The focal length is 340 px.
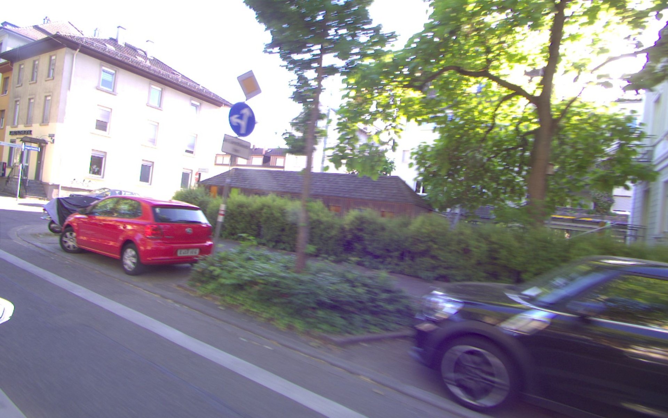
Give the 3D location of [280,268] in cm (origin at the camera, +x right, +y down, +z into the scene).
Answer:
(-96, 84, 601)

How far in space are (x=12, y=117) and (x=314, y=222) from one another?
96.9 ft

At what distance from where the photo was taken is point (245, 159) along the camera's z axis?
6.18m

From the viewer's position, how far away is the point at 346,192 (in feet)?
39.0

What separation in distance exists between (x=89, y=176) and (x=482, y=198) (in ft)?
82.6

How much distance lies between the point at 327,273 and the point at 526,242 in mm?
4678

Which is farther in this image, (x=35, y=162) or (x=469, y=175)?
(x=35, y=162)

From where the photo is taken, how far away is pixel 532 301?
128 inches

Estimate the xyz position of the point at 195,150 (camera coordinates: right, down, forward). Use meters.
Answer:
(-12.18, -5.64, 29.73)

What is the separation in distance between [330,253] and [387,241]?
71.6 inches

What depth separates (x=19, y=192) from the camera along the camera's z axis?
2004 cm

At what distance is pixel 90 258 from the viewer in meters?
7.51

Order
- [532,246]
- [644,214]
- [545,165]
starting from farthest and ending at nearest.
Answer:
[644,214] > [545,165] > [532,246]

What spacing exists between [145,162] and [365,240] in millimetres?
23643

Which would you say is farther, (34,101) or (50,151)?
(34,101)

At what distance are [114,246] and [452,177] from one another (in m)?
11.9

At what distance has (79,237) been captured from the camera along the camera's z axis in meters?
7.46

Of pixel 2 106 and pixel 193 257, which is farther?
pixel 2 106

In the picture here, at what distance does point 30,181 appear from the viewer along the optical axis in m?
23.5

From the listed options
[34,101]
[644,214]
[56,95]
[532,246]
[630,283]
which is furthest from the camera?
[34,101]

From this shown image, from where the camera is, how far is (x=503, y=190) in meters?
13.7

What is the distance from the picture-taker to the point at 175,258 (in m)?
6.55

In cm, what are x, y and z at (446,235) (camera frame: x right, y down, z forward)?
(269, 40, 836)
